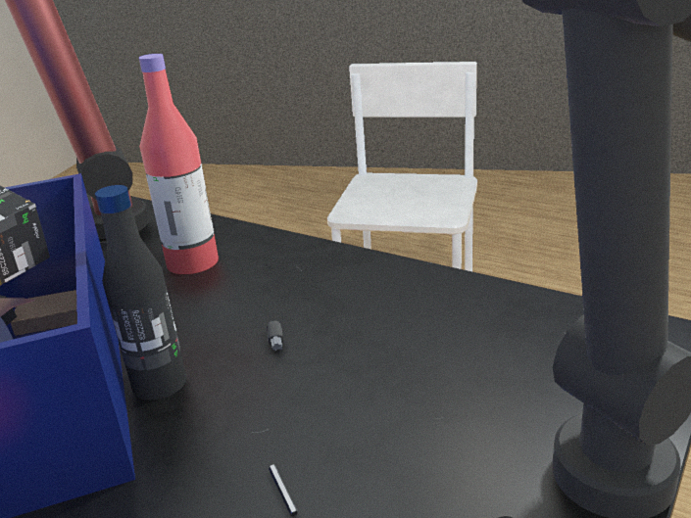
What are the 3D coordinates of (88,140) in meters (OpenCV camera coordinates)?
(-0.392, -0.181, 1.054)

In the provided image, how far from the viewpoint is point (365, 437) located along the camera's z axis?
669 mm

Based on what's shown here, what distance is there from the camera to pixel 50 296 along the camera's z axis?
3.007 feet

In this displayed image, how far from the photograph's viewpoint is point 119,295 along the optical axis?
2.247 feet

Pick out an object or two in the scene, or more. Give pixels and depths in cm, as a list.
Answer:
- plug (274, 335): 81.2 cm
- box (46, 313): 87.7 cm

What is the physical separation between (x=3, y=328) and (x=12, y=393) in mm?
90

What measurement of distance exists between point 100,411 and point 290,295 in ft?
1.17

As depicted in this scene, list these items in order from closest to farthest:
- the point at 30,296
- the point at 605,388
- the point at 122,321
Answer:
the point at 605,388, the point at 122,321, the point at 30,296

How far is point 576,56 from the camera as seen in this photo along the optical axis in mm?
392

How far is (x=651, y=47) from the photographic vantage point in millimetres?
375

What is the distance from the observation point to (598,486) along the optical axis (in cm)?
55.2

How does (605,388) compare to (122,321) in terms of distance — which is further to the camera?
(122,321)

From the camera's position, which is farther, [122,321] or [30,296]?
[30,296]

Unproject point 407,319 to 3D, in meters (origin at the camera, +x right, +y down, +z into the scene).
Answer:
(0.076, 0.075, 0.845)

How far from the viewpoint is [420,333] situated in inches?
32.17

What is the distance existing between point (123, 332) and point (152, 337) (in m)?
0.03

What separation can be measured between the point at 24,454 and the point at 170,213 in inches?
16.76

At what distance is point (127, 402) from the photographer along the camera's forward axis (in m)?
0.74
